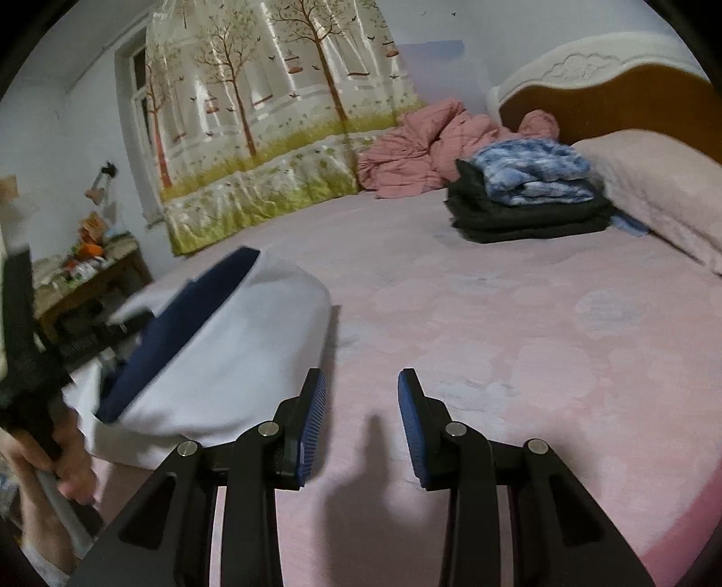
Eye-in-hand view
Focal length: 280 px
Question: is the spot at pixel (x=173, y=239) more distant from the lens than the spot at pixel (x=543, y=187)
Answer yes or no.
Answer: yes

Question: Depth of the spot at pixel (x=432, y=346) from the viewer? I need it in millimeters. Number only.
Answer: 227

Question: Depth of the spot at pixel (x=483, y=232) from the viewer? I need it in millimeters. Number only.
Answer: 391

